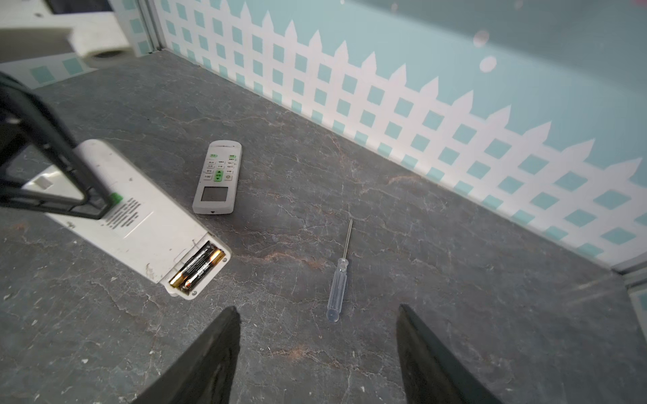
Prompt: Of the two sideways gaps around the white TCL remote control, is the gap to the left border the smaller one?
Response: yes

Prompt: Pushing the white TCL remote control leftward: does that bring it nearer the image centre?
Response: no

